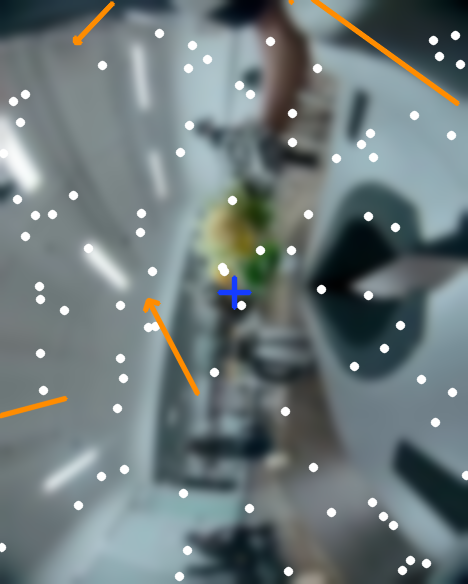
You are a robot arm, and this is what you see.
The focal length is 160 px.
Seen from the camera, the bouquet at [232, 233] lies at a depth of 0.27 meters.
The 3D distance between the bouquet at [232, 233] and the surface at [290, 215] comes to 2.83 meters.
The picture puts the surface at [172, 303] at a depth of 3.70 meters.
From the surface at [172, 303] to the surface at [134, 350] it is 1.37 meters.
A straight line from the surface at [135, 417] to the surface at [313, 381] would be 3.97 meters long.
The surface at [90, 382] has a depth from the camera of 2.38 meters.
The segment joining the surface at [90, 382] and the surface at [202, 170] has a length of 6.00 meters.
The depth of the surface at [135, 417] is 2.64 meters.
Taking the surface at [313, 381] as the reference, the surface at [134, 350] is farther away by 2.72 meters.
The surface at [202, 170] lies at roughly 4.06 meters from the camera.
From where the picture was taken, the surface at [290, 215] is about 2.63 meters away.
